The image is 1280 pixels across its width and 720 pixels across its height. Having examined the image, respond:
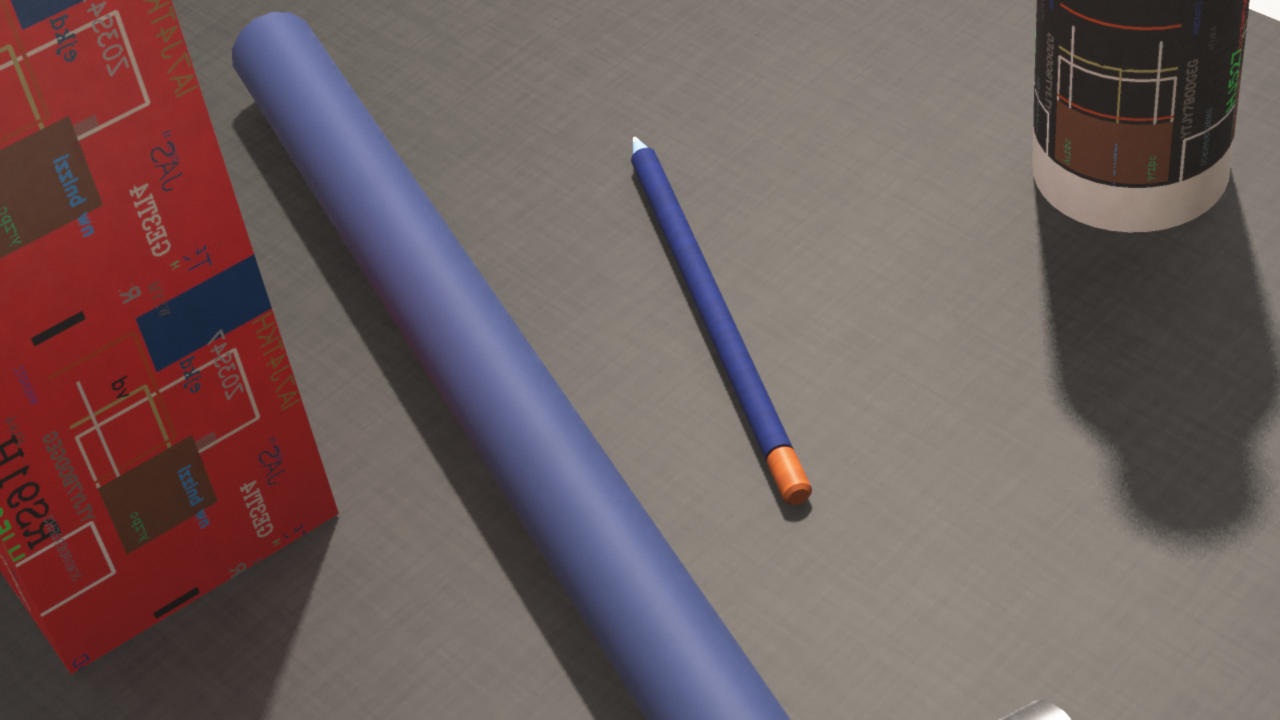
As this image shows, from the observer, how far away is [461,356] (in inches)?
19.84

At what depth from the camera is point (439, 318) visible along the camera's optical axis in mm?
513

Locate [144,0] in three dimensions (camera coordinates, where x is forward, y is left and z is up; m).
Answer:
(0.395, 0.091, 0.066)

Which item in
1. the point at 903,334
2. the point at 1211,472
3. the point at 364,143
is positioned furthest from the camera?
the point at 364,143

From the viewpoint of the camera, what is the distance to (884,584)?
474 mm

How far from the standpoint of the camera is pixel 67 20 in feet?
1.27

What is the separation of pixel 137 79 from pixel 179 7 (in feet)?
0.86

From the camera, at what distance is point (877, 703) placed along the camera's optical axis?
45.3 centimetres

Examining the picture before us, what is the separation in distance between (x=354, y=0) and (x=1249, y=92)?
26.3 centimetres

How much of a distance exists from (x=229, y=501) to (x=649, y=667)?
108mm

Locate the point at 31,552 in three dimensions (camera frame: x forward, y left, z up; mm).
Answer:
(453, 128, -41)

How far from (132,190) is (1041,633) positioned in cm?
21.1

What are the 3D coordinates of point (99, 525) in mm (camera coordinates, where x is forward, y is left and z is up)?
(461, 116, -36)

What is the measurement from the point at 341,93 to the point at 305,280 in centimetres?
5.4

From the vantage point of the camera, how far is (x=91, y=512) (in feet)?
1.50

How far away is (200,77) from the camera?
0.63 meters

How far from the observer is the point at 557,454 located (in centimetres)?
47.7

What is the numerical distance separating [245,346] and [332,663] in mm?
74

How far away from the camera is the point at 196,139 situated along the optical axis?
420 millimetres

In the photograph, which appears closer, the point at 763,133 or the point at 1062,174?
the point at 1062,174

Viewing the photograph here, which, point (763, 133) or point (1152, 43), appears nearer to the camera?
point (1152, 43)

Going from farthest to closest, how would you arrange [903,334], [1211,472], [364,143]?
1. [364,143]
2. [903,334]
3. [1211,472]

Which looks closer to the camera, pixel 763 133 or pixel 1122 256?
pixel 1122 256
